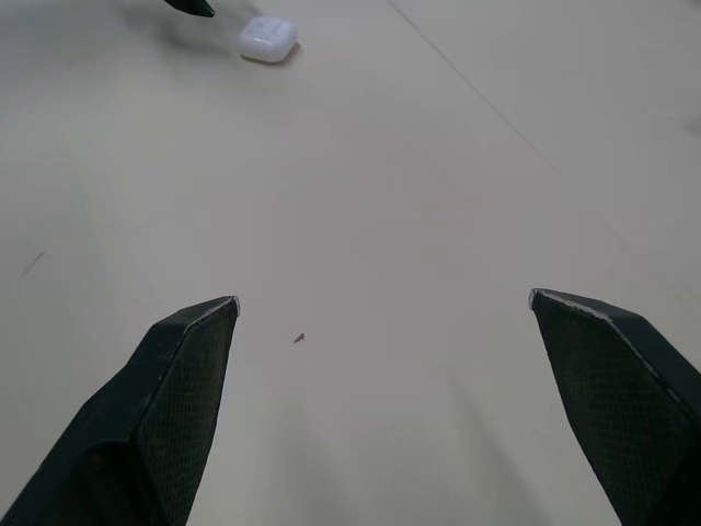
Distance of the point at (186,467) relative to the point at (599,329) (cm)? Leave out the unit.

7.5

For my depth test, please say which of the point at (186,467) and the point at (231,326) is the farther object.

point at (231,326)

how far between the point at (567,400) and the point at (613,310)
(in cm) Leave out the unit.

2.2

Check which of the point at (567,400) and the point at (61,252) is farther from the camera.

point at (61,252)

